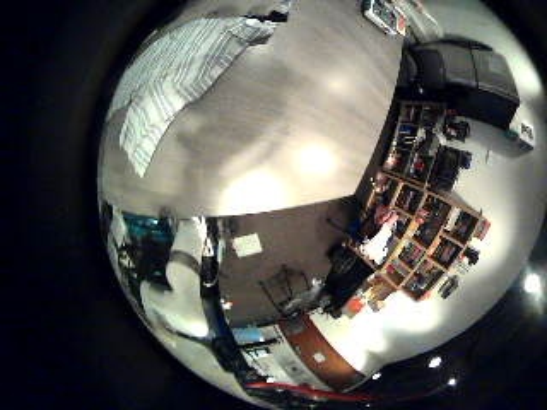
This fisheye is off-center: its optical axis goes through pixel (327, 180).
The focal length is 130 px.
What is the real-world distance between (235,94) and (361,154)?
406 millimetres

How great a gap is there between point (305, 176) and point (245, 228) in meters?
1.125

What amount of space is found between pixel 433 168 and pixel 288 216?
6.495 feet

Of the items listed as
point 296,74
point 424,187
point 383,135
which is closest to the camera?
point 296,74

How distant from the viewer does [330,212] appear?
165.8 cm

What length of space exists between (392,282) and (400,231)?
83.7 cm

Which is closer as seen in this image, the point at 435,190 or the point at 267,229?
the point at 267,229

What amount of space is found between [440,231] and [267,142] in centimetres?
189.0

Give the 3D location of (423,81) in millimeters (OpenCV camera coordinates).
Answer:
(981, -1029, 900)

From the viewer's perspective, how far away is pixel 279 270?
1511mm

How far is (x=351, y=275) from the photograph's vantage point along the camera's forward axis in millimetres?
1966

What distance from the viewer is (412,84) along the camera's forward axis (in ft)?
3.617

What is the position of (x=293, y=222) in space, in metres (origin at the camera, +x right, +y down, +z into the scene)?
(-0.391, 0.473, 1.363)

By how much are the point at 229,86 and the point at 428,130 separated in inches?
89.44

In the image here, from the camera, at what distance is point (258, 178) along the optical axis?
0.903 ft

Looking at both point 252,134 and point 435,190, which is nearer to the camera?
point 252,134

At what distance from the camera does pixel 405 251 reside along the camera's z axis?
1560 mm

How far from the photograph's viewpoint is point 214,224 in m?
0.580

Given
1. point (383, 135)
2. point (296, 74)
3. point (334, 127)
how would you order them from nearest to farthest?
1. point (296, 74)
2. point (334, 127)
3. point (383, 135)

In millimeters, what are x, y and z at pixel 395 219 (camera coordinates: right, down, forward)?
(725, 419, 1249)

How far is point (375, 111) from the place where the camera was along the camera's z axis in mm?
410

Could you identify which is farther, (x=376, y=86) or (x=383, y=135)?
(x=383, y=135)

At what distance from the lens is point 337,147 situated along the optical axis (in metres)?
0.374
